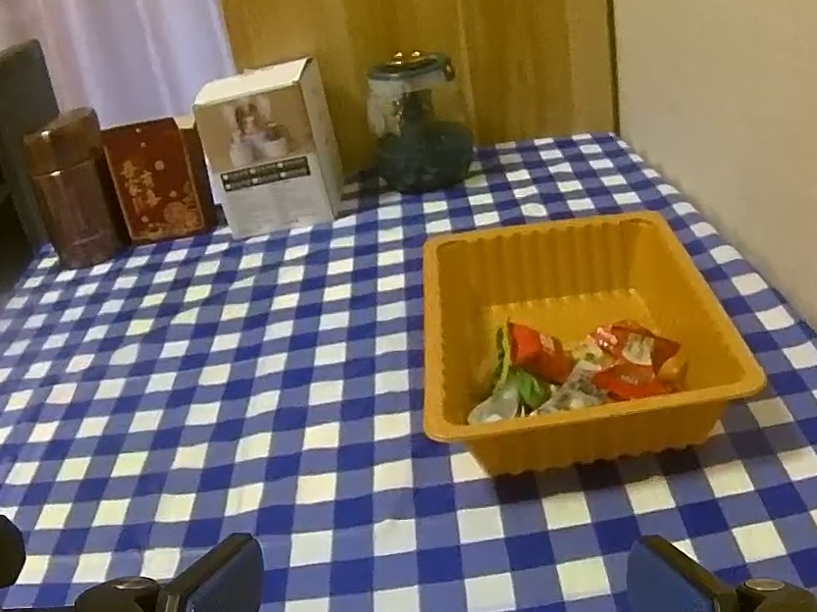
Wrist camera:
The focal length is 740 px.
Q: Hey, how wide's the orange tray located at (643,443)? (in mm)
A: 217
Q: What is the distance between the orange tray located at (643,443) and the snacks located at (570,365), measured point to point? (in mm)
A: 108
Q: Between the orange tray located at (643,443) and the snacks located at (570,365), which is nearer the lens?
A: orange tray
